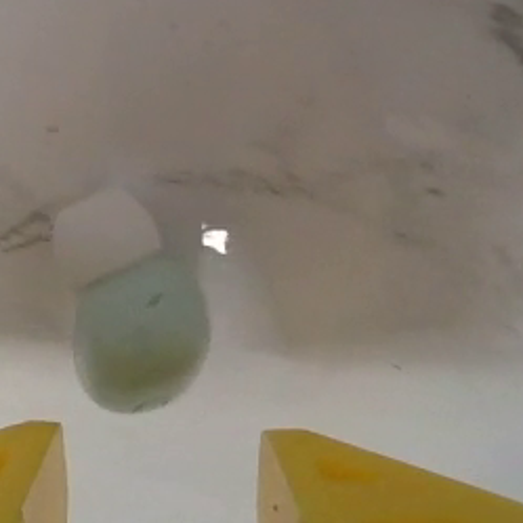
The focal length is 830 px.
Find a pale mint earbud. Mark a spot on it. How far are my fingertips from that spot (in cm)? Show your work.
Where the fingertips would meet: at (163, 462), depth ≈ 9.3 cm
Pale mint earbud: at (143, 328), depth ≈ 9.8 cm
Forward = object depth − fingertip depth = 9.8 − 9.3 = 0.5 cm
Right of the fingertips ≈ -0.2 cm
Down from the fingertips ≈ -1.4 cm
Total distance = √(forward² + right² + down²) = √(0.5² + (-0.2)² + (-1.4)²) = 1.5 cm
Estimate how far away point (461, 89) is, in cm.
9.2
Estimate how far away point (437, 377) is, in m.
0.11
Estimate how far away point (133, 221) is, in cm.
9.9
